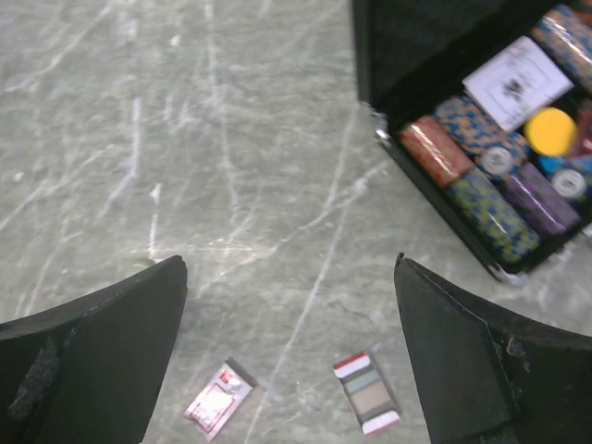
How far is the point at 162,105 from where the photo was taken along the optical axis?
43.7cm

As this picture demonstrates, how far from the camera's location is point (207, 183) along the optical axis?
41.6 centimetres

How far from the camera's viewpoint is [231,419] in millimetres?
369

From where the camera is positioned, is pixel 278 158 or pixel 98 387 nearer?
pixel 98 387

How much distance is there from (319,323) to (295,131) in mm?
214

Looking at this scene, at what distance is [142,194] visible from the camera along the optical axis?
0.420 metres

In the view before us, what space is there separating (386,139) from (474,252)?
146 millimetres

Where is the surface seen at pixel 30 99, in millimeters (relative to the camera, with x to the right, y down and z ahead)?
(-344, -152, 453)

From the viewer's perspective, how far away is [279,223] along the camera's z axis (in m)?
0.401

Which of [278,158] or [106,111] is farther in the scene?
[106,111]

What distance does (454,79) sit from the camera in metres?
0.381

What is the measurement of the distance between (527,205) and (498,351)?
32.7cm

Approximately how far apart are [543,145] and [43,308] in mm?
567

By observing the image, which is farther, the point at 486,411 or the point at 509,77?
the point at 509,77

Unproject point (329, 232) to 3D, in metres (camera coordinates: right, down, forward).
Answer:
(0.029, 0.014, 0.395)

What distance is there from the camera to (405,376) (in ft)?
1.194

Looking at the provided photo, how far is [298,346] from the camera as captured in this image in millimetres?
377
